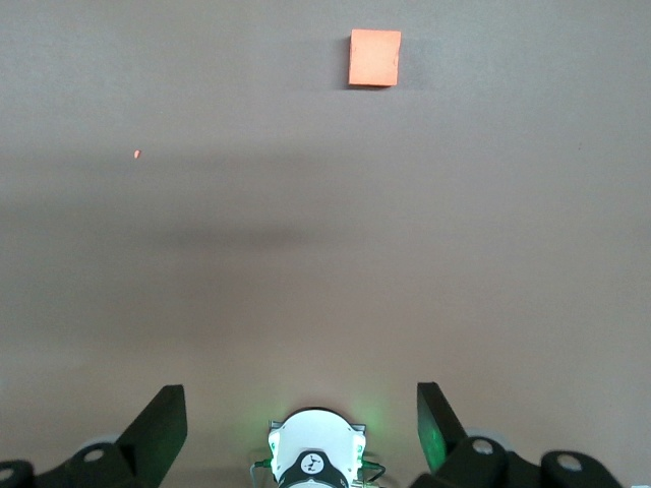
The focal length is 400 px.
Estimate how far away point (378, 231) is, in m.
0.618
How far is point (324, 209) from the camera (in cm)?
60.9
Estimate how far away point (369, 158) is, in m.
0.579
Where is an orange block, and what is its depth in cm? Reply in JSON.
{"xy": [374, 58], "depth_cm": 50.9}
